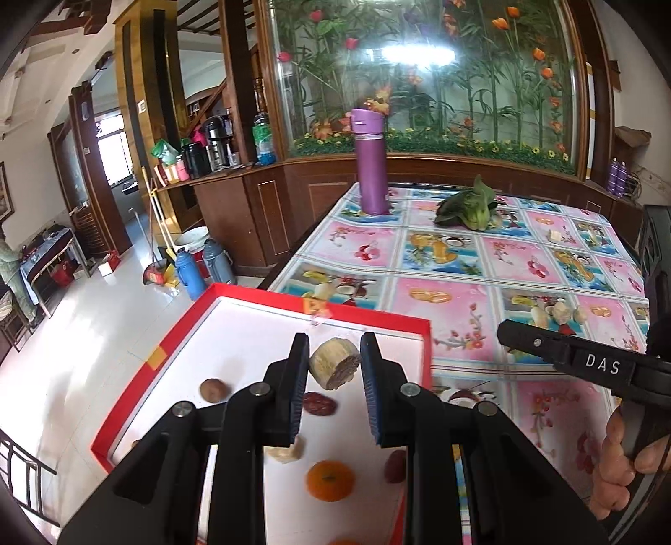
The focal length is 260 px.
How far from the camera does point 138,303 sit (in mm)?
1642

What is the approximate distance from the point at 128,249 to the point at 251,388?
3.788m

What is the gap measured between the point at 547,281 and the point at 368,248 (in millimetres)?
304

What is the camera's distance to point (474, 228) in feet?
1.411

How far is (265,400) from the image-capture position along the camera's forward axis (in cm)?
7.4

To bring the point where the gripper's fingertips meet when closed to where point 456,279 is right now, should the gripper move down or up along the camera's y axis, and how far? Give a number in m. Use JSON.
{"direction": "up", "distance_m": 0.031}

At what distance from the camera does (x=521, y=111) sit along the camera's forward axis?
2.925ft

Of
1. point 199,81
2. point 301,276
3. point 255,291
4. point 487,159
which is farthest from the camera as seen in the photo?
point 199,81

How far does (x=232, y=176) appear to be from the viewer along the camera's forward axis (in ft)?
4.272

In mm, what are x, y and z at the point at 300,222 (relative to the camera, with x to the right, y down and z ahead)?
(-201, -336, 1578)

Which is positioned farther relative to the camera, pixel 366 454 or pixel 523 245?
pixel 523 245

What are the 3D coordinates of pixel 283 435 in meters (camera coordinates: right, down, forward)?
(-0.015, 0.047, 0.065)

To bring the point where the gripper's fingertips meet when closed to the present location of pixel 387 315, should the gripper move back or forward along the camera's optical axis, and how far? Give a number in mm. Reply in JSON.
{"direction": "forward", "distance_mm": 122}

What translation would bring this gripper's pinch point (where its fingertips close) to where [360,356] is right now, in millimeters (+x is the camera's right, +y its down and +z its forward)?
(13, 2, -18)

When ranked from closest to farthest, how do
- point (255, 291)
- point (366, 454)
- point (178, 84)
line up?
point (366, 454)
point (255, 291)
point (178, 84)

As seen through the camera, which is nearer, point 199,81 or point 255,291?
point 255,291

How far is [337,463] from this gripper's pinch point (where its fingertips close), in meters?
0.094

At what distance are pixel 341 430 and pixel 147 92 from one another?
2.208m

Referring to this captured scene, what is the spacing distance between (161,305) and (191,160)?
1.048m

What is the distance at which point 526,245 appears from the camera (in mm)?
378

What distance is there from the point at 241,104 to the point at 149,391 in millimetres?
1569

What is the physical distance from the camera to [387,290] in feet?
1.083

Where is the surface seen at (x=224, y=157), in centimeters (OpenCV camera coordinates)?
(-73.3, -80.9, 151.3)

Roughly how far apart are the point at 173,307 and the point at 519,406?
1.902 meters

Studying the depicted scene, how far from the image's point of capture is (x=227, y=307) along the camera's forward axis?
306mm

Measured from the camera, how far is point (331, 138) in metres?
1.267

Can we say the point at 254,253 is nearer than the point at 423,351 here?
No
